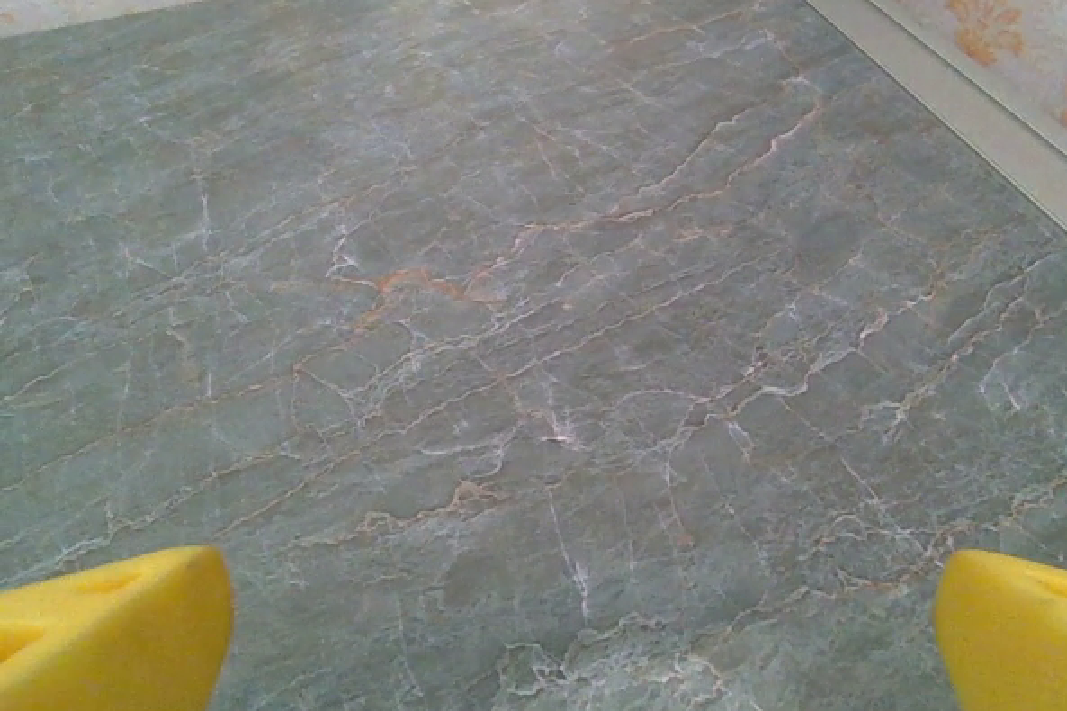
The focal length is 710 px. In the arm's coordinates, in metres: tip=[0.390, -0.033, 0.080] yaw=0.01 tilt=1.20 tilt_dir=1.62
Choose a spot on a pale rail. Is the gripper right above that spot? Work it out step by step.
Pale rail: at (1008, 126)
Where the gripper would land: (617, 709)
Offset right in the image ≈ 0.165 m
Offset up in the image ≈ 0.210 m
Image right, in the arm's axes = (cos(yaw), sin(yaw)) = (cos(0.01), sin(0.01)) = (1.000, 0.010)
Image up, in the arm's axes = (-sin(yaw), cos(yaw)) = (-0.010, 1.000)
Move = offset right · image right + offset up · image up = 0.165 · (1.000, 0.010) + 0.210 · (-0.010, 1.000) = (0.163, 0.212) m
New position = tip + move = (0.390, -0.033) + (0.163, 0.212) = (0.553, 0.179) m
Distance to move = √(0.163² + 0.212²) = 0.267 m
Lined up (within 0.02 m)? 0.267 ≥ 0.02, so no
